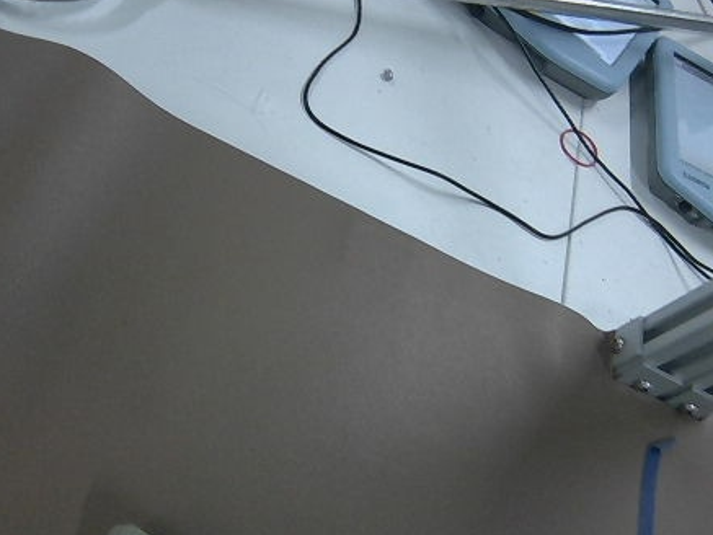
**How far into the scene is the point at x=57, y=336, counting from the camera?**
Approx. 30.3 cm.

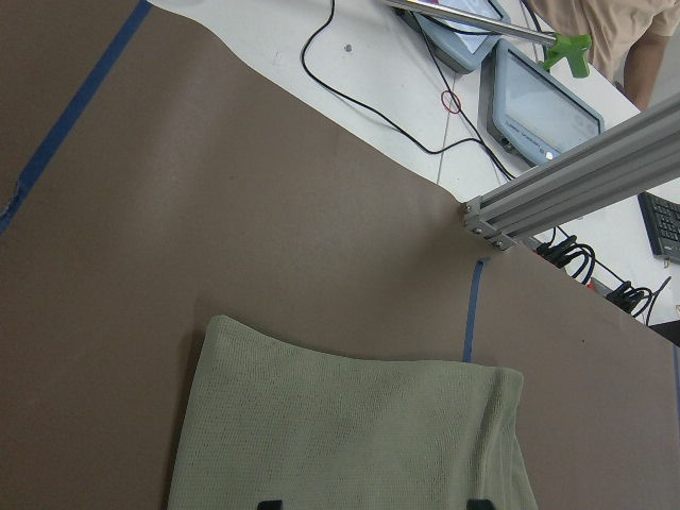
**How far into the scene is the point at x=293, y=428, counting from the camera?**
Approx. 36.8 cm.

